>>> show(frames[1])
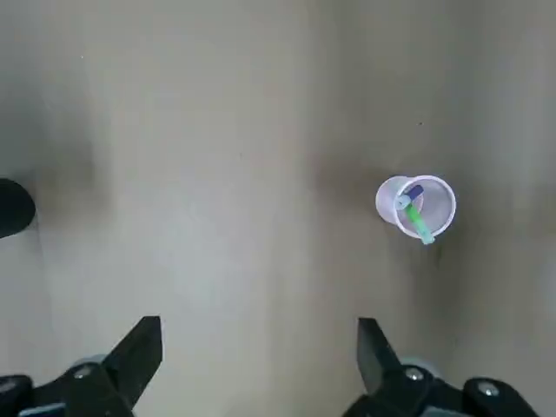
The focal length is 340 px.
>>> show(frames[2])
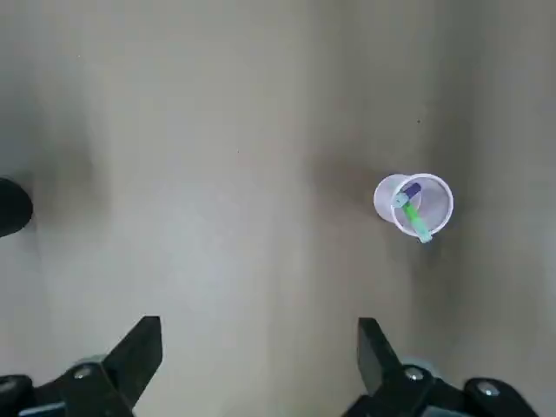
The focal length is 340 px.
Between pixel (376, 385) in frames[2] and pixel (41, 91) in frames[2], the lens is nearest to pixel (376, 385) in frames[2].
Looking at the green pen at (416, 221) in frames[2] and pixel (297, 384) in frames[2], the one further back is pixel (297, 384) in frames[2].
